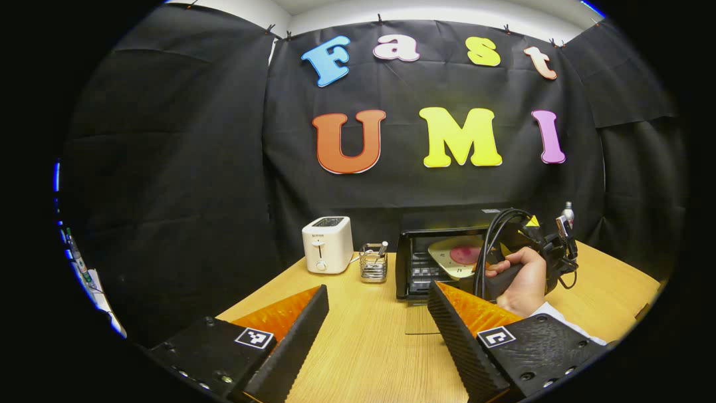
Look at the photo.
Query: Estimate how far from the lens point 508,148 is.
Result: ~70.0 centimeters
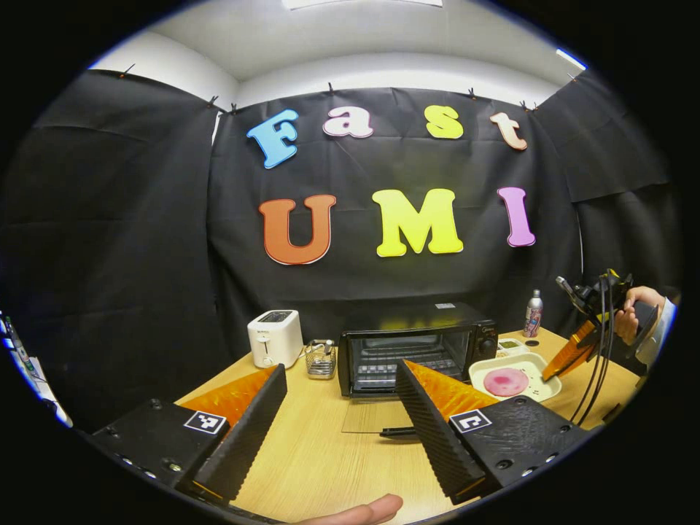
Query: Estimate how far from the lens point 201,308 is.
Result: ~73.8 centimeters
